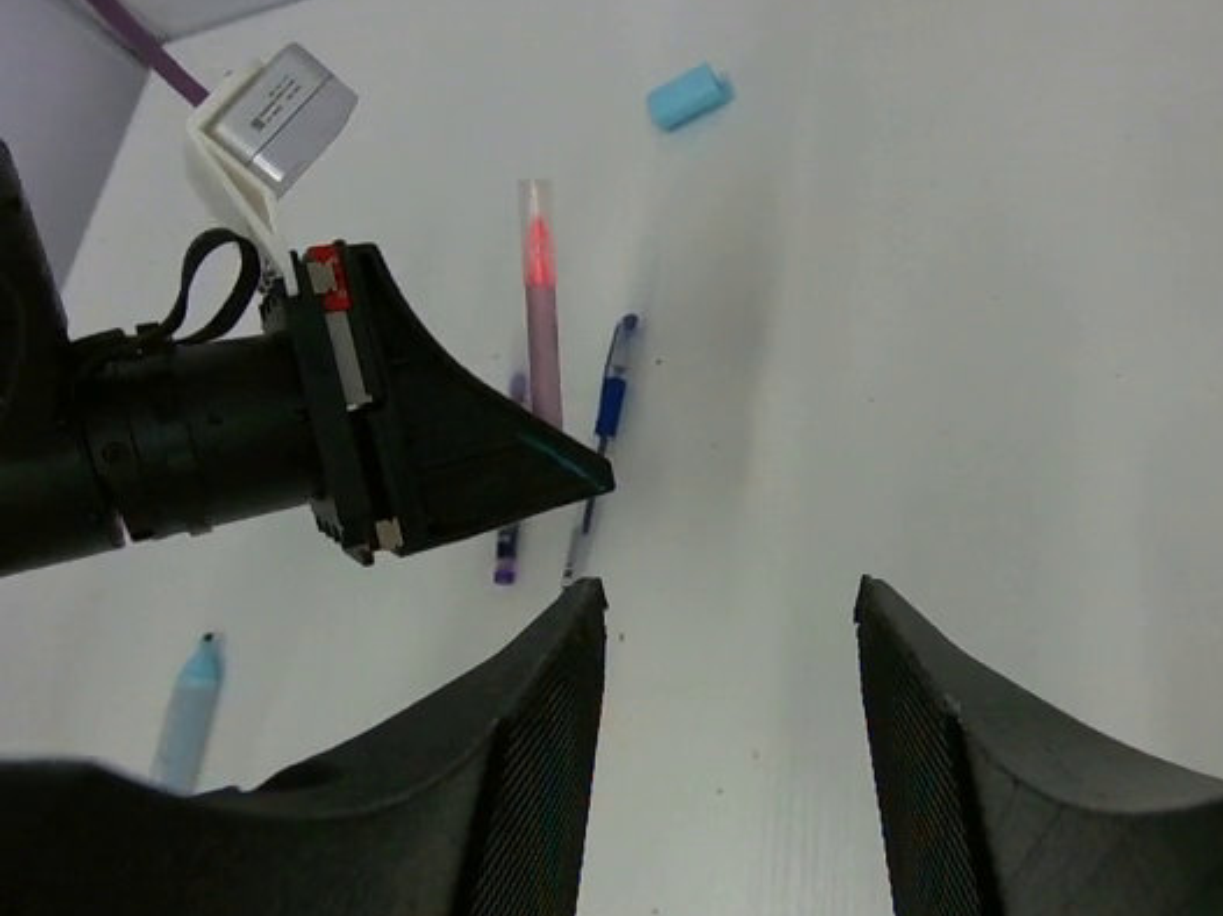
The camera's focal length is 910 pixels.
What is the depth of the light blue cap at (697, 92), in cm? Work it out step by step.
Physical span ≈ 4.8 cm
Opposite edges: (649, 118), (727, 77)
Span in pixels = √((727 - 649)² + (118 - 77)²) = 88 px
Depth = focal length × physical span / span in pixels = 910 × 4.8 / 88 = 49.6 cm
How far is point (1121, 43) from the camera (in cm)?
41.7
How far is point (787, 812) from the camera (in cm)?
35.2
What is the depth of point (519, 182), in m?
0.536
